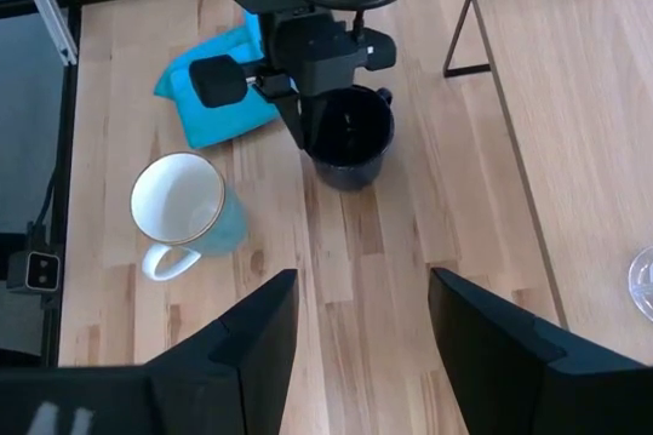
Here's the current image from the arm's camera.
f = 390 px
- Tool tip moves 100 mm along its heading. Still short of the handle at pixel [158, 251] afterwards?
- Yes
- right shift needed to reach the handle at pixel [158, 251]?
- No
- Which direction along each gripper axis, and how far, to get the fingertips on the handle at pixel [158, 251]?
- Go 18.4 cm left, 11.3 cm down and 25.7 cm forward.
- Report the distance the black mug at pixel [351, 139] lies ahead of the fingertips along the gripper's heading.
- 34.1 cm along the approach axis.
